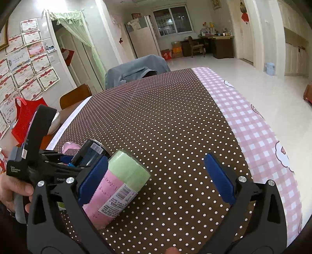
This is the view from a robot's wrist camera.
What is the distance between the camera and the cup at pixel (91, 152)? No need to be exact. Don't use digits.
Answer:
Nineteen centimetres.
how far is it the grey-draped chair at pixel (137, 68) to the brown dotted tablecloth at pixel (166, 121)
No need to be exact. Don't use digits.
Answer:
Sixty-four centimetres.
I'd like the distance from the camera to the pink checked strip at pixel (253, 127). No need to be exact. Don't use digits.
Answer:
Nineteen centimetres.
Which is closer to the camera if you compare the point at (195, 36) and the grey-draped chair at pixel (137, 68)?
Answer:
The grey-draped chair at pixel (137, 68).
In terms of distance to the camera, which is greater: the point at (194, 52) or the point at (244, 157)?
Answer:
The point at (194, 52).
